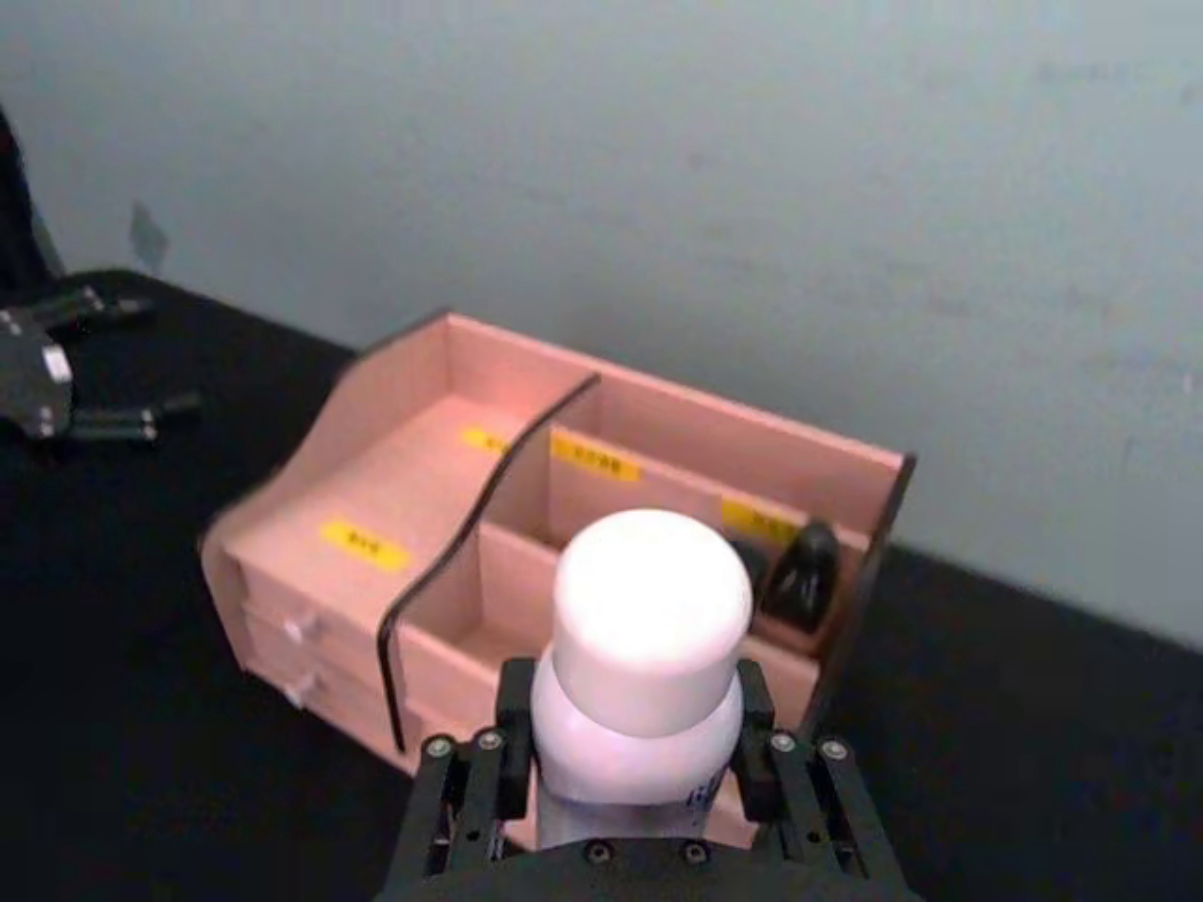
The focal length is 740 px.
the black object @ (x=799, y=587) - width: 25 millimeters
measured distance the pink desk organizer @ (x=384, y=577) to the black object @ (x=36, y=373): 208 millimeters
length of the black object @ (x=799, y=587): 42 millimeters
